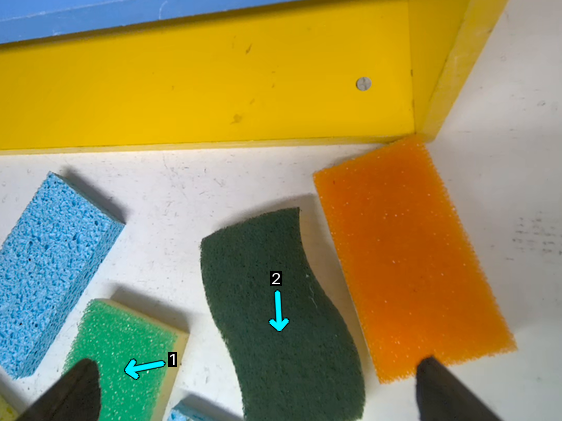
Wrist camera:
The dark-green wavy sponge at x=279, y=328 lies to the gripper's right.
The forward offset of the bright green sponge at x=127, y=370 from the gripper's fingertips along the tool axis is 0.08 meters.
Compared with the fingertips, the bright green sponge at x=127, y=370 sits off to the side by 0.08 meters to the left.
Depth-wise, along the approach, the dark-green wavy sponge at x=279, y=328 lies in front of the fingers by 0.08 meters.
